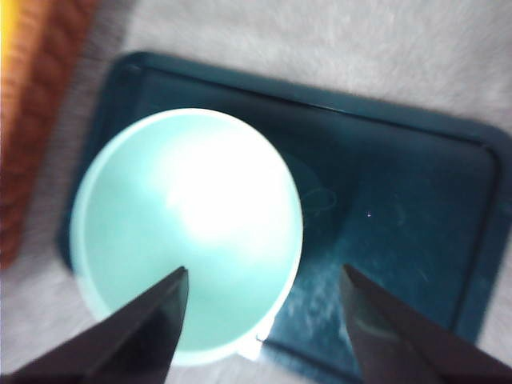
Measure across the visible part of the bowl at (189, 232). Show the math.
Real span ≈ 12.1 cm
Edges: (83, 179), (291, 286)
Span in the image = √((291 - 83)² + (286 - 179)²) = 234 px
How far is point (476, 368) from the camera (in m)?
0.067
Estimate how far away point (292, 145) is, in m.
0.221
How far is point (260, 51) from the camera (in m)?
0.235
